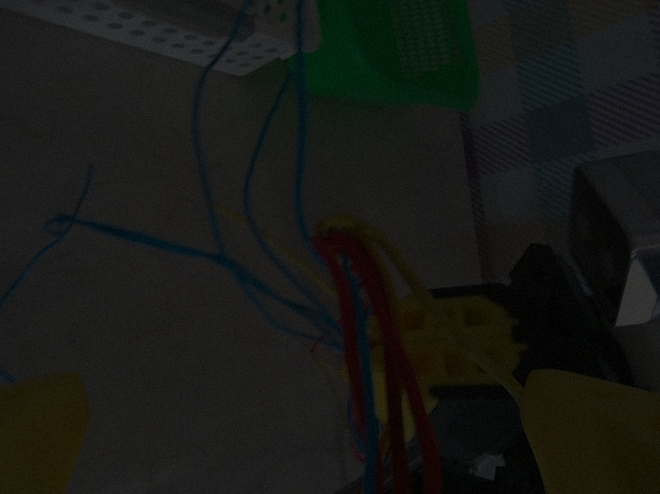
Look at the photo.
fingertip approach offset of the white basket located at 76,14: 8.4 in
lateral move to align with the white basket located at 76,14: Left 5.2 in
